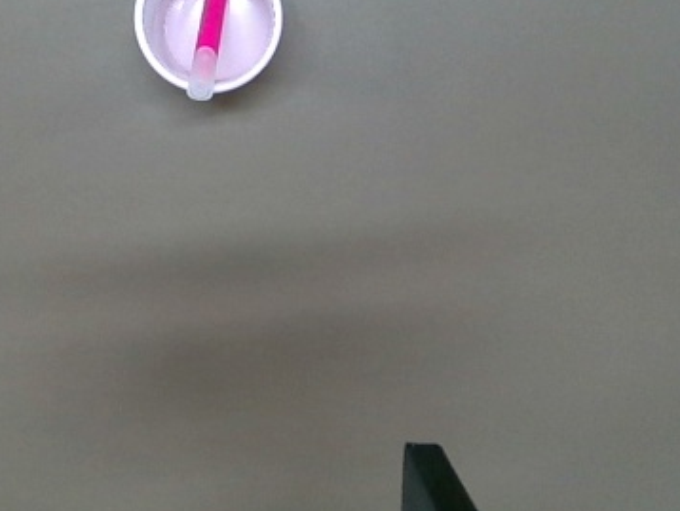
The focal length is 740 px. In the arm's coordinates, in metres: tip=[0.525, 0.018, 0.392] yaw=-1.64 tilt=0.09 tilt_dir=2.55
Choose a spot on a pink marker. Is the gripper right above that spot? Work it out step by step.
Pink marker: at (202, 76)
Going straight down, the gripper lands at: (245, 177)
Error right in the picture ≈ -0.021 m
Error up in the picture ≈ 0.078 m
Picture right, in the arm's axes = (cos(yaw), sin(yaw)) = (cos(-1.64), sin(-1.64)) = (-0.069, -0.998)
Picture up, in the arm's axes = (-sin(yaw), cos(yaw)) = (0.998, -0.069)
Move = error right × picture right + error up × picture up = -0.021 × (-0.069, -0.998) + 0.078 × (0.998, -0.069) = (0.079, 0.016) m
New position = tip + move = (0.525, 0.018) + (0.079, 0.016) = (0.604, 0.034) m
Length of the move = √(0.079² + 0.016²) = 0.081 m
Lined up (within 0.02 m)? 0.081 ≥ 0.02, so no
